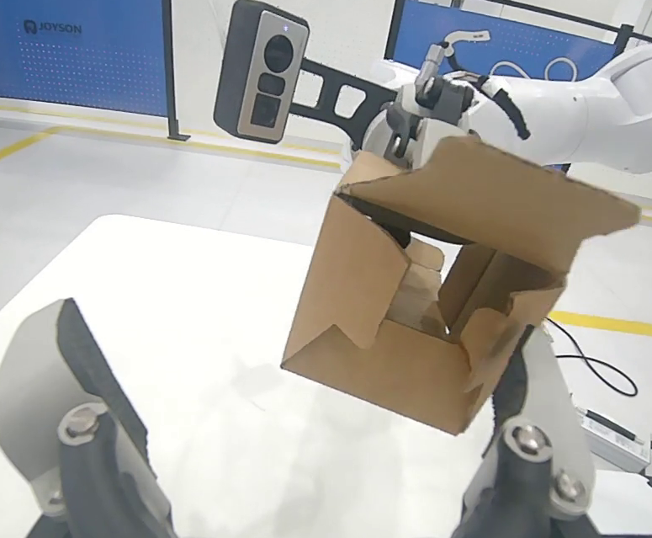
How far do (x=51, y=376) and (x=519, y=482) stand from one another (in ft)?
0.313

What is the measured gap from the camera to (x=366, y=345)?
0.415 feet

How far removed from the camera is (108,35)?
271.1 cm

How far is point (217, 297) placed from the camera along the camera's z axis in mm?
511

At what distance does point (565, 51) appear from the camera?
2.689 meters

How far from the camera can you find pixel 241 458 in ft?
1.069

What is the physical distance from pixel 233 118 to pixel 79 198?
2.159 metres

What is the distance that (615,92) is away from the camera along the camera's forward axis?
1.370 feet

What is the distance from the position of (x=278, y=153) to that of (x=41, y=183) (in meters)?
1.570

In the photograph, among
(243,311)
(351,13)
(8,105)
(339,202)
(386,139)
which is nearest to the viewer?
(339,202)

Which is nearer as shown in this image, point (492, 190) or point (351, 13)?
point (492, 190)

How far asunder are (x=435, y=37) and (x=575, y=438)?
307.9 cm

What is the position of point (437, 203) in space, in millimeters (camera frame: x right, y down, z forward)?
(28, -16, 103)

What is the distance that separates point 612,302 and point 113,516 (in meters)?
2.430

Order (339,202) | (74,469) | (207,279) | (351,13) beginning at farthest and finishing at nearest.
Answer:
(351,13)
(207,279)
(339,202)
(74,469)

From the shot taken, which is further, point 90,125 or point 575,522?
point 90,125

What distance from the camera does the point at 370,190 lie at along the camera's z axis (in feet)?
0.378

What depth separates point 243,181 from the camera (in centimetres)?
252.6

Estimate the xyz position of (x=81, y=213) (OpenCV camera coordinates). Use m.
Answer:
(-1.159, -0.265, 1.887)

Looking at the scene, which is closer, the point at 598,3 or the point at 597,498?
the point at 597,498

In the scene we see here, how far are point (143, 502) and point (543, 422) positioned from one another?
85 millimetres

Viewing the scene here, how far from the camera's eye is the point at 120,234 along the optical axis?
0.596 m

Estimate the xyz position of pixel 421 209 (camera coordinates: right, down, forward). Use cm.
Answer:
(2.6, -1.6, 11.0)
